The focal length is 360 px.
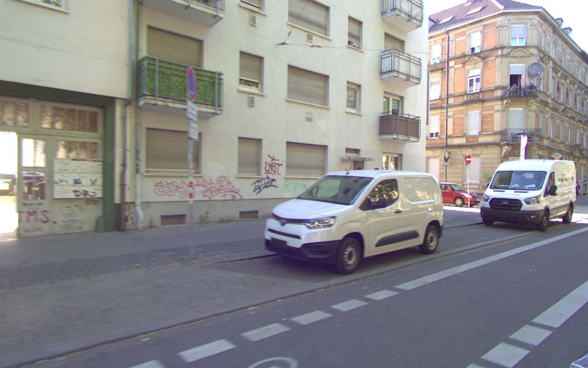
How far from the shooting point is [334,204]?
21.2 ft

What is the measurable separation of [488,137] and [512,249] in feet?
85.0

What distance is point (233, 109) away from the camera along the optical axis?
11.8m

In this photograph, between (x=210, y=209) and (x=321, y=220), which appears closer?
(x=321, y=220)

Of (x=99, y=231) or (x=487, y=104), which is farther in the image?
(x=487, y=104)

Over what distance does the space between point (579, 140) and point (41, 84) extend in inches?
1945

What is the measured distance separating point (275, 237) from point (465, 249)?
4.87 m

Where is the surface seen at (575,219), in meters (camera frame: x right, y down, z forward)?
(11.77, 1.43, 15.29)

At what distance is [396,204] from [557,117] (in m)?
36.0

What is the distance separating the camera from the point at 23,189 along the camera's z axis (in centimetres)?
866

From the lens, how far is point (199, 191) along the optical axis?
1115 centimetres

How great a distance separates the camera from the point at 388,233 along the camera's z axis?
7.01 m

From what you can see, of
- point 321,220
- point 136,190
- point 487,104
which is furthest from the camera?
point 487,104

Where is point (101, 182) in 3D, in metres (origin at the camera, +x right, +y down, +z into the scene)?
(-5.13, -0.03, 9.62)

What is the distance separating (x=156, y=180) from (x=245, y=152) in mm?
3182

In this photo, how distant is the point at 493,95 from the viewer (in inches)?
1210

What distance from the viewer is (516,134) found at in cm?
2962

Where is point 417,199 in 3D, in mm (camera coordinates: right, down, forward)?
(2630, 311, 7752)

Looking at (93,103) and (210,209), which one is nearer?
(93,103)

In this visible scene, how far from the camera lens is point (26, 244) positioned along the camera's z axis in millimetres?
7687

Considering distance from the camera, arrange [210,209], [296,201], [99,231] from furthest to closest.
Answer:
[210,209] > [99,231] > [296,201]

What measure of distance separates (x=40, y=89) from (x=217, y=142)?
15.6ft

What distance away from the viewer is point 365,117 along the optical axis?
53.0 feet
